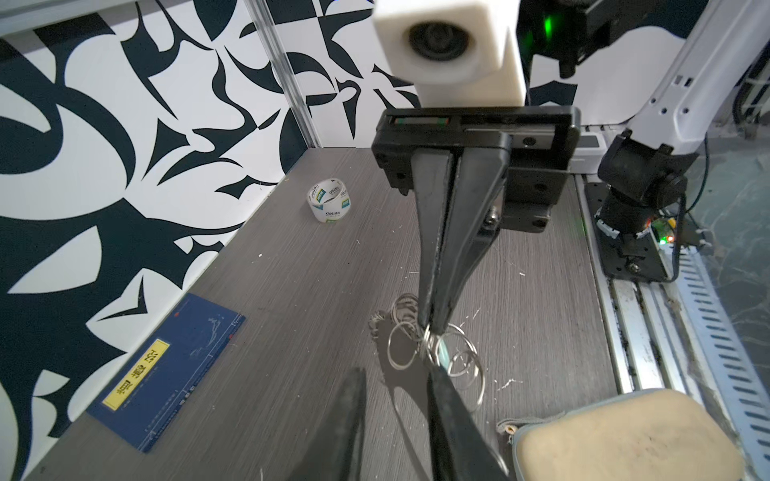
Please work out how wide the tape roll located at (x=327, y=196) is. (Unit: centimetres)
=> It's about 8.3 cm across.
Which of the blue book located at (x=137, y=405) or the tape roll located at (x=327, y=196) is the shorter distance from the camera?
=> the blue book
